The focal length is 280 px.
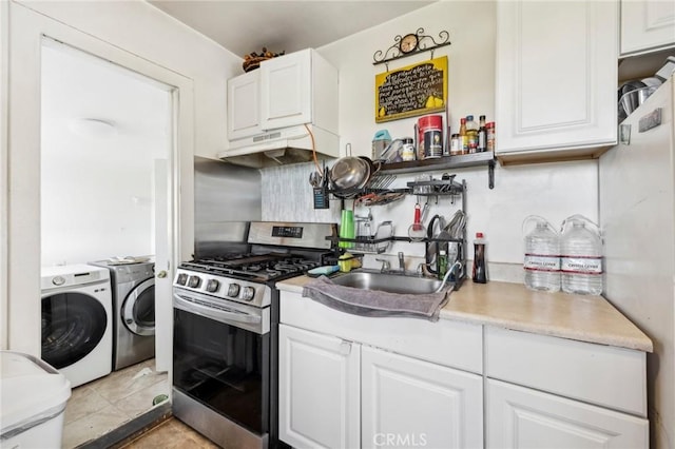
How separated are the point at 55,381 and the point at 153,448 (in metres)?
0.82

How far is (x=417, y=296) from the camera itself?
1.10 metres

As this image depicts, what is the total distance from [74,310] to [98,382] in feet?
1.92

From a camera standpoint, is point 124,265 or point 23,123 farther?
point 124,265

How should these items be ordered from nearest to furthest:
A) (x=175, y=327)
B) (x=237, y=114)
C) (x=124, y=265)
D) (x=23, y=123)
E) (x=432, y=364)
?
(x=432, y=364), (x=23, y=123), (x=175, y=327), (x=237, y=114), (x=124, y=265)

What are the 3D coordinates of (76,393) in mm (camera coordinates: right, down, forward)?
(-1862, 1207, 2029)

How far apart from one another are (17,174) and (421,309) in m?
1.76

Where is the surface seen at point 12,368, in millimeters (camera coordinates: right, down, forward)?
(-1154, 510, 1009)

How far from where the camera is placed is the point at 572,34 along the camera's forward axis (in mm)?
1075

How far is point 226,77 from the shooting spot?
2.15 meters

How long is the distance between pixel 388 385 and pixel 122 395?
202cm

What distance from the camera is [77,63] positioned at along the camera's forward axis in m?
1.79

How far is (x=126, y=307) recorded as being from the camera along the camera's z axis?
242 cm

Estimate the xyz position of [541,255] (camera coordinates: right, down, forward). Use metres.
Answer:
(0.92, 0.14, 1.28)

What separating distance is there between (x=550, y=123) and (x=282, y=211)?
172cm

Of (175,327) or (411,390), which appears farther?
(175,327)

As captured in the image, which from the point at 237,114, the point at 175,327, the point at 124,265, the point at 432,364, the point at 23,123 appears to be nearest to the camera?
the point at 432,364

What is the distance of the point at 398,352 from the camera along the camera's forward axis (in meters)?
1.09

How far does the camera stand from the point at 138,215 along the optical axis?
13.7ft

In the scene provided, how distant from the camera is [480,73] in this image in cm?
153

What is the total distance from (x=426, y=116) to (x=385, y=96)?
1.15 ft

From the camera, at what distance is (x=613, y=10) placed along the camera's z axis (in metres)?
1.02

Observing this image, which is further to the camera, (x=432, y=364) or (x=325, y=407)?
(x=325, y=407)
